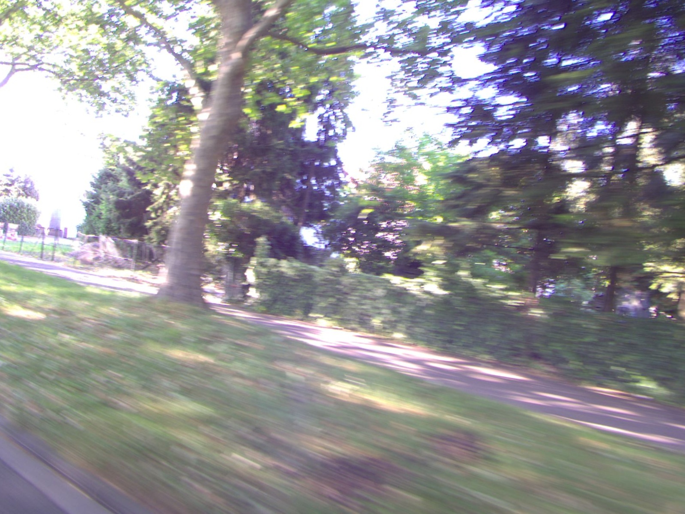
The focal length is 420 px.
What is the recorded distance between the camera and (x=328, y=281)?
12137mm

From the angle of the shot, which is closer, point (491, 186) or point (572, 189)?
point (572, 189)

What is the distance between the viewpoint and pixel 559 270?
42.5 feet

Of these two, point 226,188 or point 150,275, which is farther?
point 150,275

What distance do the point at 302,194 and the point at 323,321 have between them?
32.9ft

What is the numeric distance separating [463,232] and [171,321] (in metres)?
7.36

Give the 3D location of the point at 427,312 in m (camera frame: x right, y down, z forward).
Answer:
(2.15, 1.35, 10.70)

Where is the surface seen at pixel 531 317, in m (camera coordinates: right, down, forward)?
(4.32, 1.33, 9.79)

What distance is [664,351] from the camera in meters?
8.39

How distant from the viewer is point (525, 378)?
8.57m

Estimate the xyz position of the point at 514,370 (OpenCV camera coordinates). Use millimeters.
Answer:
(3723, 2380, 9210)

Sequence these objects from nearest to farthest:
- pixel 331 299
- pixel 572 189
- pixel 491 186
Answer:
pixel 572 189 → pixel 491 186 → pixel 331 299

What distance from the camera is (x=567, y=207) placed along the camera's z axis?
12335 millimetres

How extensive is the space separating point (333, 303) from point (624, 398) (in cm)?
693

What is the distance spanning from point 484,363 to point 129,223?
21.4 metres

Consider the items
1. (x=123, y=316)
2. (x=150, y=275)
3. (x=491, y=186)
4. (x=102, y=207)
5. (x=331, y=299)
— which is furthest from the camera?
(x=102, y=207)

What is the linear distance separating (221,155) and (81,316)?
3.56 metres

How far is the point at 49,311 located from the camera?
21.1 feet

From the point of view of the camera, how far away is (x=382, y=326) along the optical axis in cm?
1140

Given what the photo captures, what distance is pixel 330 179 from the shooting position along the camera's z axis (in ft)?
65.3

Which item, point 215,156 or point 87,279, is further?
point 87,279

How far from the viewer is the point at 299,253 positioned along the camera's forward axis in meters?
15.6

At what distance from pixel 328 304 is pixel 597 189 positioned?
6.98 m
